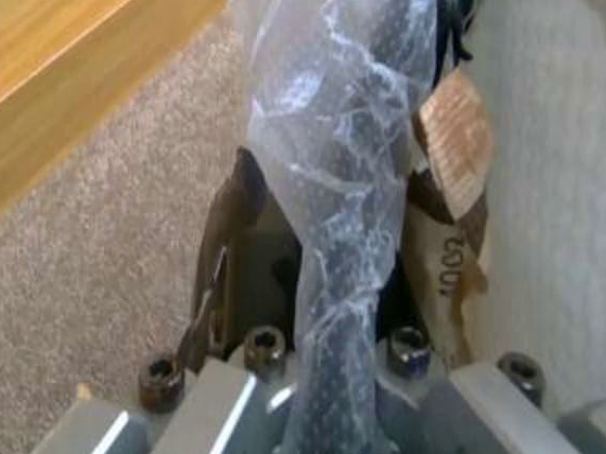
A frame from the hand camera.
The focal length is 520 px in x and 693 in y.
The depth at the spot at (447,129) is thirteen centimetres.
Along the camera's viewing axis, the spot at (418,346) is eleven centimetres out.
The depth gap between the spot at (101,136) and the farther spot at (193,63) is seven centimetres.
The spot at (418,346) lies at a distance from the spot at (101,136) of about thirty-seven centimetres.
